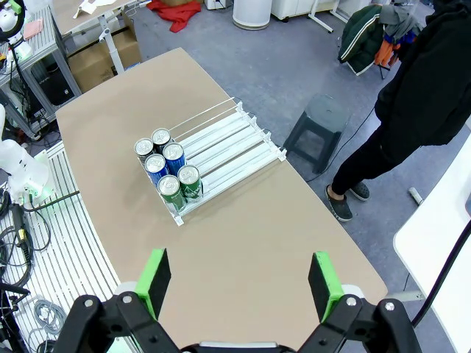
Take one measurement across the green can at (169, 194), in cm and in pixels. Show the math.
Real size ≈ 4.5 cm
Opposite edges: (163, 197), (180, 189)
Size in the image = sqrt((180 - 163)^2 + (197 - 189)^2) = 19 px
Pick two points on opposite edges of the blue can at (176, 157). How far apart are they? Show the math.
Real size ≈ 4.7 cm
Opposite edges: (166, 162), (184, 155)
Size in the image = sqrt((184 - 166)^2 + (162 - 155)^2) = 19 px
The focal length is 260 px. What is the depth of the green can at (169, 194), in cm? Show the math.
Depth = focal length * real size / size in the image = 260 * 4.5 / 19 = 61.6 cm
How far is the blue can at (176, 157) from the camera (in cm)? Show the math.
Depth = focal length * real size / size in the image = 260 * 4.7 / 19 = 64.3 cm
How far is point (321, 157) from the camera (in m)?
1.661
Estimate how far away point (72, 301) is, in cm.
70.8
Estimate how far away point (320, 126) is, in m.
1.450
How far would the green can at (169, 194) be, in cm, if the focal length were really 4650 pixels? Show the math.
Depth = focal length * real size / size in the image = 4650 * 4.5 / 19 = 1101.3 cm
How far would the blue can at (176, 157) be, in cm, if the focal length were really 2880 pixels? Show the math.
Depth = focal length * real size / size in the image = 2880 * 4.7 / 19 = 712.4 cm
